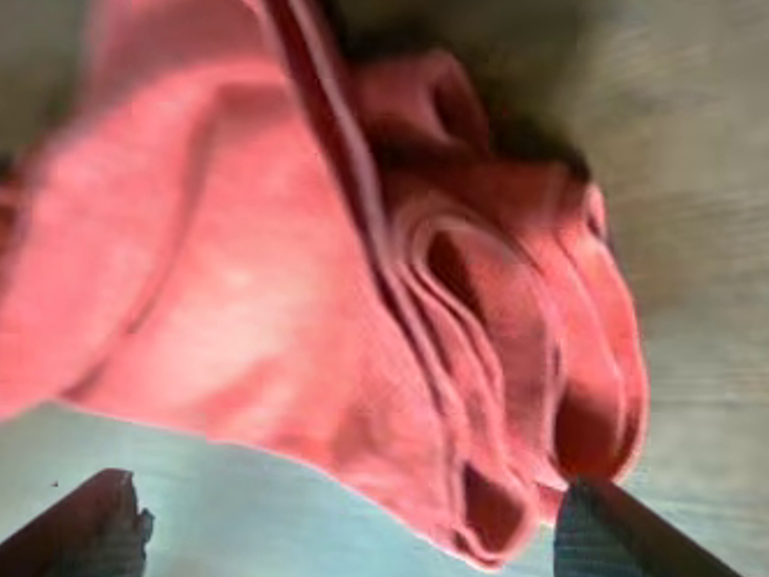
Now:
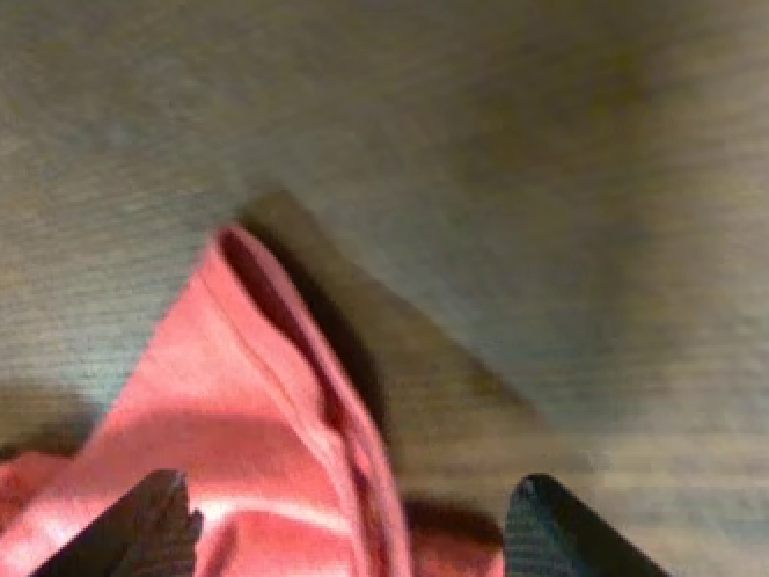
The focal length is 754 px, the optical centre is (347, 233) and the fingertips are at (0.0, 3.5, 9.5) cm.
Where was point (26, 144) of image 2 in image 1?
out of view
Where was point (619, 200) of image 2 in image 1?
out of view
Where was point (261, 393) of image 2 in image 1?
out of view
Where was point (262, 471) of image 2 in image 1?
[216, 50]
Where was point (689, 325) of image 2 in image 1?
out of view
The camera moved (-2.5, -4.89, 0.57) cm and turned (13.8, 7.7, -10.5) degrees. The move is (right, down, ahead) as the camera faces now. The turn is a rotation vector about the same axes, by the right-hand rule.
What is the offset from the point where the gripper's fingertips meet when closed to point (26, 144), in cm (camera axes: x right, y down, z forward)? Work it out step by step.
In image 1: out of view, so can't triangulate
Depth by eye ≈ 14.4 cm
Right of the camera = (x - centre x) * depth / focal length = (26 - 347) * 14.4 / 754 = -6.1 cm
Down from the camera = (y - centre y) * depth / focal length = (144 - 233) * 14.4 / 754 = -1.7 cm
Offset = (right, down, depth) - fingertips = (-6.1, -1.7, 14.4) - (0.0, 3.5, 9.5) = (-6.1, -5.2, 4.9) cm
If I closed now, would that point be between the fingertips? no
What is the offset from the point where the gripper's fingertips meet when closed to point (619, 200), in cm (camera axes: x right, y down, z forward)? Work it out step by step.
In image 1: out of view, so can't triangulate
Depth by eye ≈ 9.4 cm
Right of the camera = (x - centre x) * depth / focal length = (619 - 347) * 9.4 / 754 = 3.4 cm
Down from the camera = (y - centre y) * depth / focal length = (200 - 233) * 9.4 / 754 = -0.4 cm
Offset = (right, down, depth) - fingertips = (3.4, -0.4, 9.4) - (0.0, 3.5, 9.5) = (3.4, -3.9, -0.1) cm
If I closed now, would that point be between the fingertips? no
